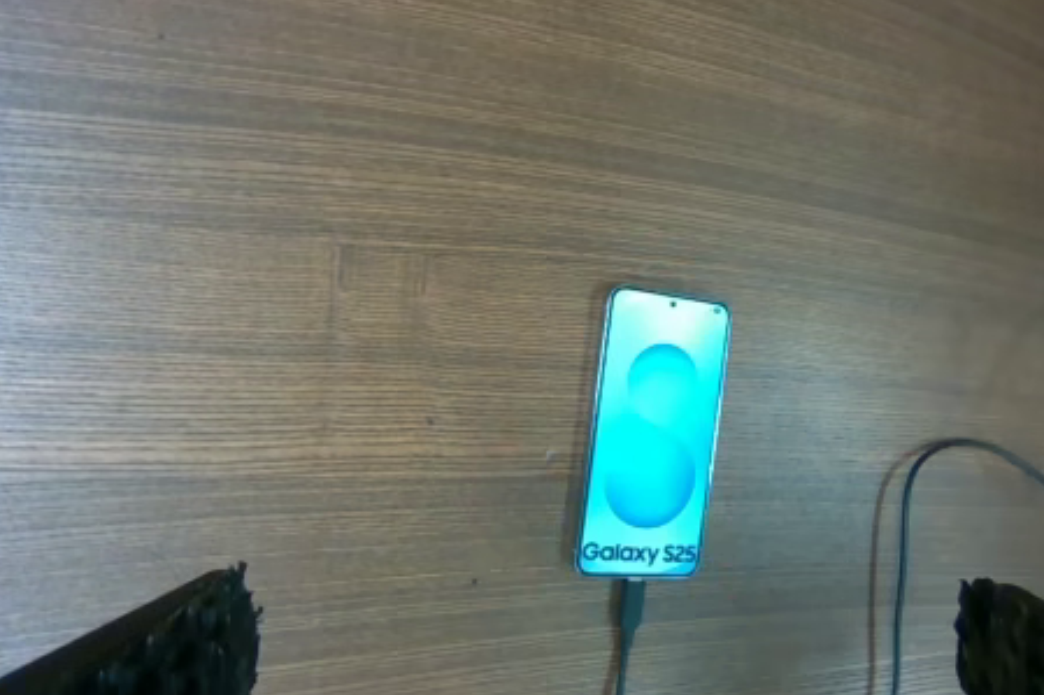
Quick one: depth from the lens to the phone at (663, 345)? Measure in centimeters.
38.8 cm
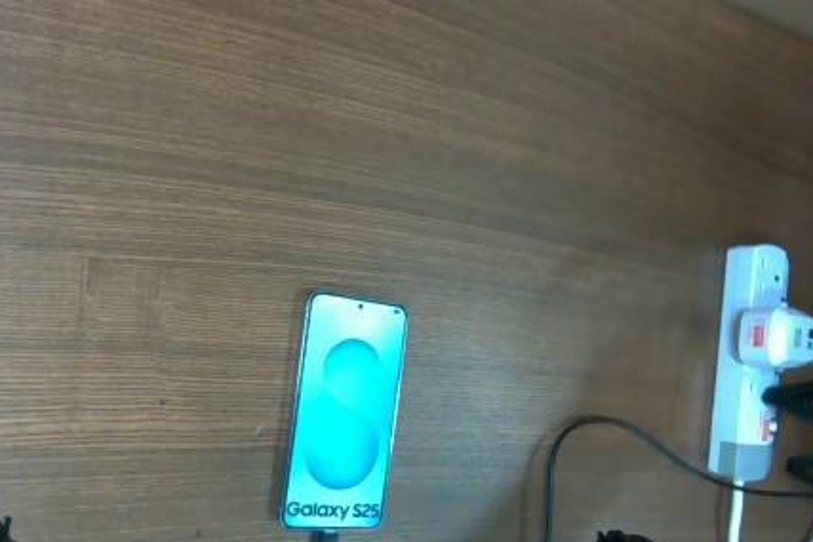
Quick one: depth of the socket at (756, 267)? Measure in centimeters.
52.9 cm
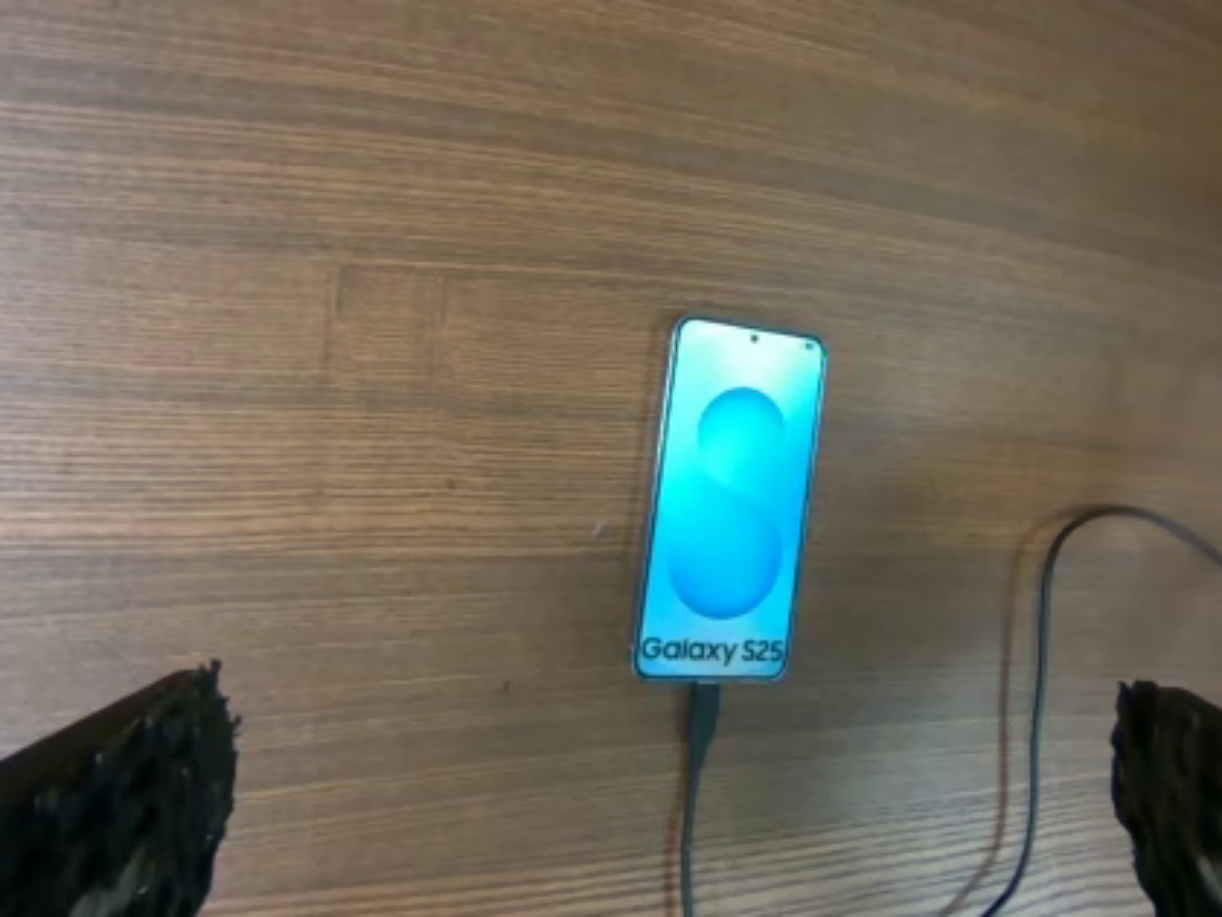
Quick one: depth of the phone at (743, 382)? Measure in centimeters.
38.9 cm
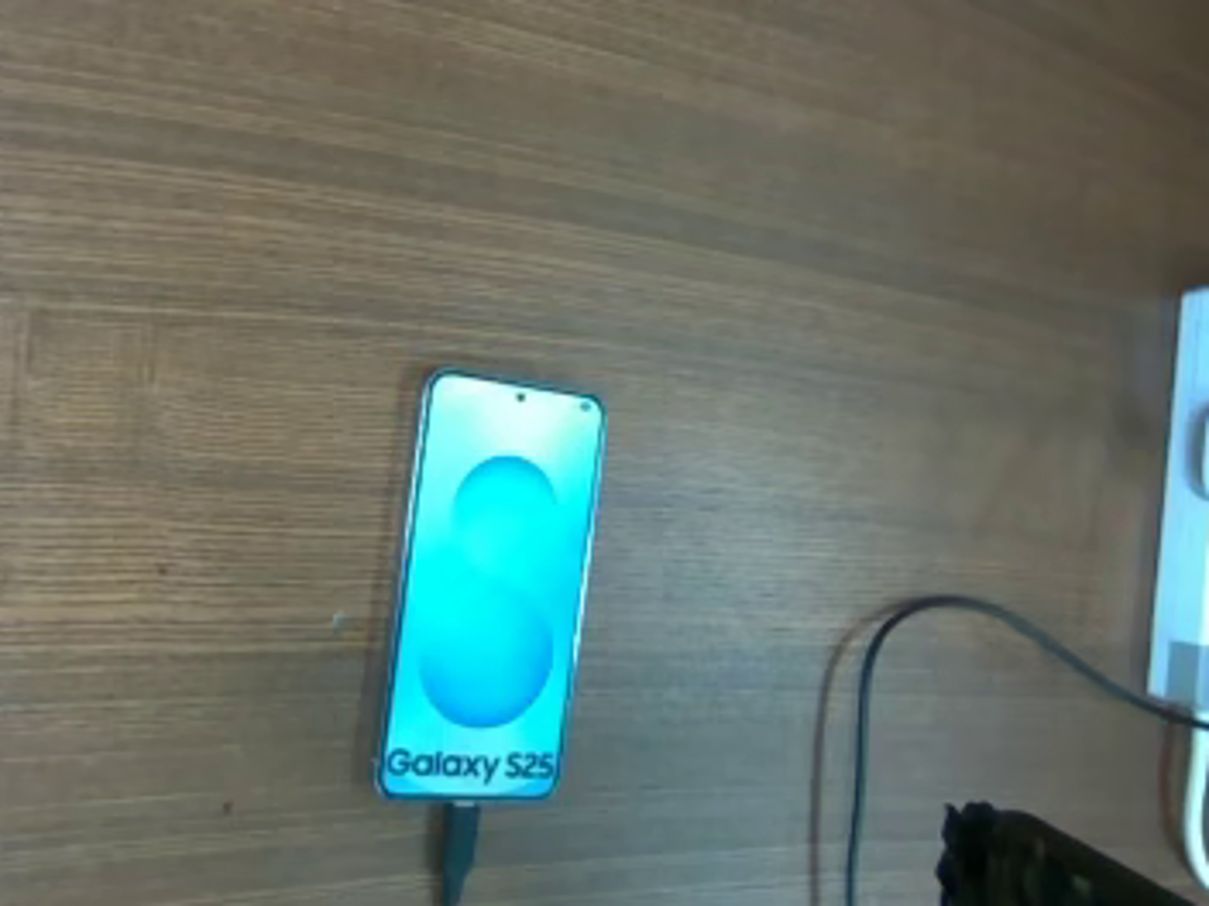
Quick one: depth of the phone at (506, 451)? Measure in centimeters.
38.8 cm
